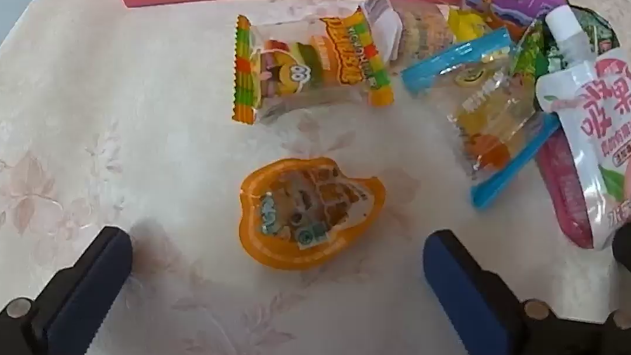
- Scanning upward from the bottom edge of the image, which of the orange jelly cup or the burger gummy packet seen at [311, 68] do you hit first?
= the orange jelly cup
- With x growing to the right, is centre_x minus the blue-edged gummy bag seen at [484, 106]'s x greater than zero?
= no
